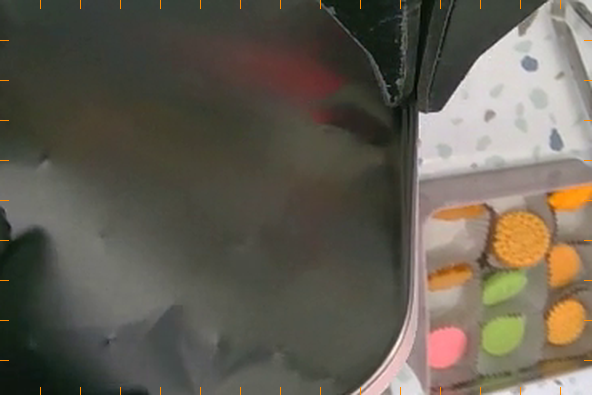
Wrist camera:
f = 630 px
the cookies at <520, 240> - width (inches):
2.0
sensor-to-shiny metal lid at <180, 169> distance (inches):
5.9
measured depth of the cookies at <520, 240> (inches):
20.6
